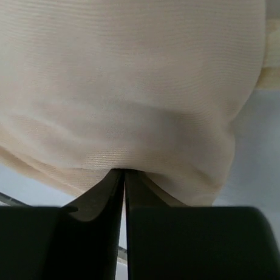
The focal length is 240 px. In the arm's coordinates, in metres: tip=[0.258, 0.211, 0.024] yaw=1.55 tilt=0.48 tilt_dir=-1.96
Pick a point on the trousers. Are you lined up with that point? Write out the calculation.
Trousers: at (98, 79)
Spot straight below the gripper: (124, 164)
Error right in the image: about -0.009 m
Error up in the image: about 0.059 m
Image right, in the arm's axes = (cos(yaw), sin(yaw)) = (cos(1.55), sin(1.55)) = (0.021, 1.000)
Image up, in the arm's axes = (-sin(yaw), cos(yaw)) = (-1.000, 0.021)
Move = error right * image right + error up * image up = -0.009 * (0.021, 1.000) + 0.059 * (-1.000, 0.021) = (-0.059, -0.008) m
Target = tip + move = (0.258, 0.211) + (-0.059, -0.008) = (0.199, 0.203) m
Distance to move = sqrt((-0.059)^2 + (-0.008)^2) = 0.060 m
Lined up (within 0.02 m)? 0.060 >= 0.02, so no
